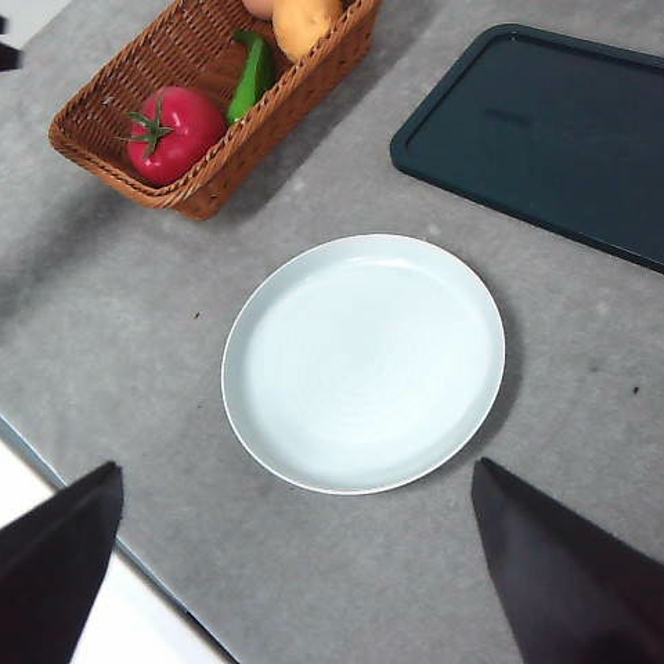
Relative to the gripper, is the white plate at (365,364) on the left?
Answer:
nope
